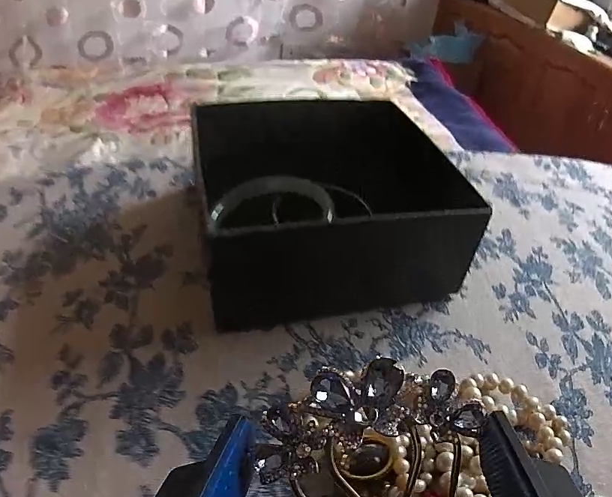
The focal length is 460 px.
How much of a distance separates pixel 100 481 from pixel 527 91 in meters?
1.847

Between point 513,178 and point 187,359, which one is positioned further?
point 513,178

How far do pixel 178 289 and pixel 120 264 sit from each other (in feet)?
0.133

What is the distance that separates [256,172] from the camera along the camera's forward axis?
0.942 ft

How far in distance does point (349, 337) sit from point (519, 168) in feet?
0.818

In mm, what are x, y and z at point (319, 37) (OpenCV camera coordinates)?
(35, -995, 2017)

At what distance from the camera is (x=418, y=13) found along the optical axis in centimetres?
202.1

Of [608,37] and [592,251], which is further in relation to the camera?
[608,37]

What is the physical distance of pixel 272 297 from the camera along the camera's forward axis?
0.653 feet

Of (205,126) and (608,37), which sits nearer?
(205,126)

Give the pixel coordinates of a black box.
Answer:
(340, 216)

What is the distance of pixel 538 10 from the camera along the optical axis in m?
1.462

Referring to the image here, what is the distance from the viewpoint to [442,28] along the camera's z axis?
2.036 meters

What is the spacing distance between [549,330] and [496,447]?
0.156 metres

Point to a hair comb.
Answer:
(370, 433)

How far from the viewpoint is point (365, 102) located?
0.285 metres

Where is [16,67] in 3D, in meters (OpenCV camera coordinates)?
(-1.319, -0.847, 1.668)

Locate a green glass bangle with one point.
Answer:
[280,208]

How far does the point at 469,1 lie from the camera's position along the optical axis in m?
1.823

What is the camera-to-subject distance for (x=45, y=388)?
17.4 centimetres
